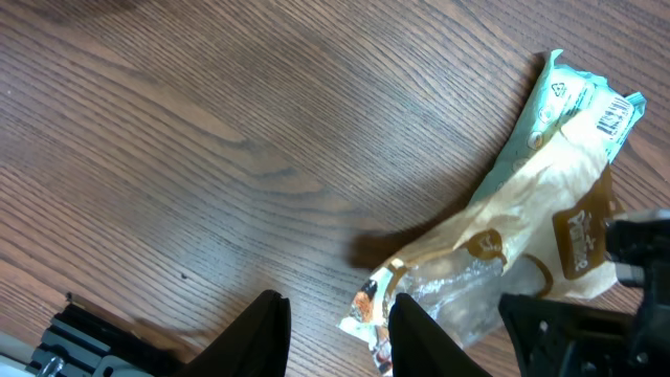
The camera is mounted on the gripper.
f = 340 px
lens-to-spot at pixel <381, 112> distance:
25.1 centimeters.
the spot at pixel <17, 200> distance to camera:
26.9 centimeters.
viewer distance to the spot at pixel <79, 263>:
28.1 centimeters.
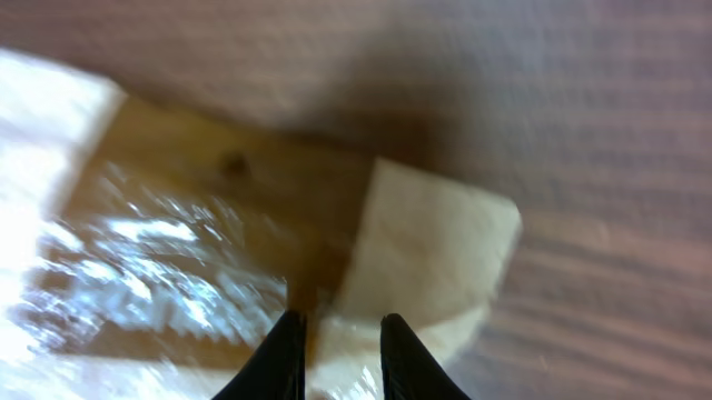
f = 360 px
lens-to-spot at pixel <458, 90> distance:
9.7 centimeters.
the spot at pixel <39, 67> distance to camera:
11.8 centimeters.
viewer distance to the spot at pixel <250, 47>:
10.5 centimeters.
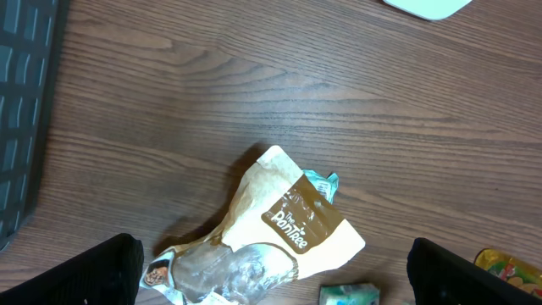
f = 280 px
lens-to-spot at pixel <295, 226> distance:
28.2 centimeters.
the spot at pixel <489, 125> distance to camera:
37.4 centimeters.
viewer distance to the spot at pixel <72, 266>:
6.9 centimeters.
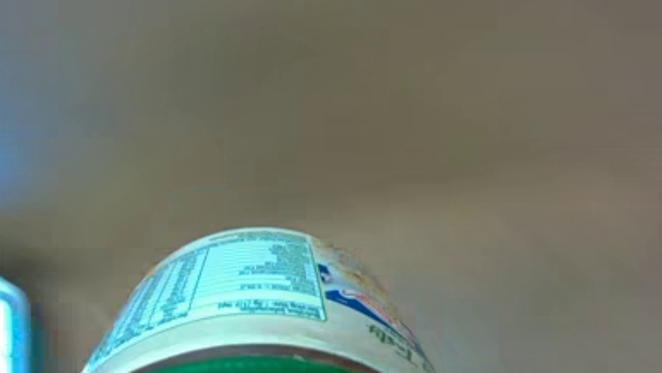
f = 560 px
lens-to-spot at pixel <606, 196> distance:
45.6 centimeters.
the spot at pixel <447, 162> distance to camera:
41.6 centimeters.
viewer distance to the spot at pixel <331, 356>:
7.5 centimeters.
